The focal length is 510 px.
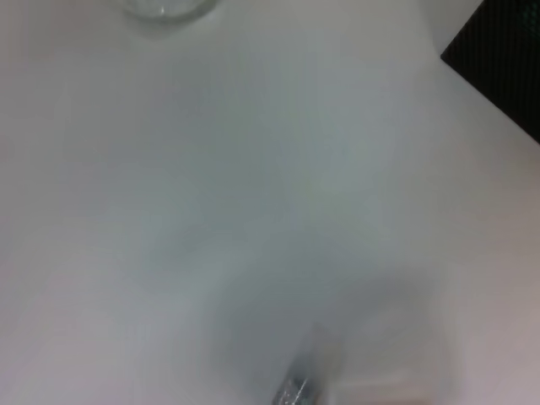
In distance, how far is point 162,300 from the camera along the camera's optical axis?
0.649 feet

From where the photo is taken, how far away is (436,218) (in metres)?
0.209

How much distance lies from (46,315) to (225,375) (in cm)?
7.1

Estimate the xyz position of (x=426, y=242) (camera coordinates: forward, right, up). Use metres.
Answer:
(0.207, 0.061, -0.016)

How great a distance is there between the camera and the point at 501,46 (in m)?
0.189

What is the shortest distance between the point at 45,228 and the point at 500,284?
18.0cm

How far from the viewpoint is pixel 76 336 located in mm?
194

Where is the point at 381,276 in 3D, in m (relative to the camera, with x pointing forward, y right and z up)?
(0.203, 0.042, -0.029)

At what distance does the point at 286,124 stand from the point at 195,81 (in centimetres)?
4.2

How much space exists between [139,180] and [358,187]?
89 mm

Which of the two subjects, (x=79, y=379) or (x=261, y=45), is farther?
(x=261, y=45)

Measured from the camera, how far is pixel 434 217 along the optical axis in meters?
0.209

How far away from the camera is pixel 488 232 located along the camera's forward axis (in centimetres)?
20.8

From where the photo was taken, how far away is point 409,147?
213mm

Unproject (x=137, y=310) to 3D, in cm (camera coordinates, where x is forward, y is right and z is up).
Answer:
(19.7, -5.3, -4.1)

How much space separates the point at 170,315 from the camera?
19.7 centimetres

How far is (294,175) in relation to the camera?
20.9cm

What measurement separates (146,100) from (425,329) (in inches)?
5.70

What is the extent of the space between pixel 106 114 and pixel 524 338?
18.9 centimetres
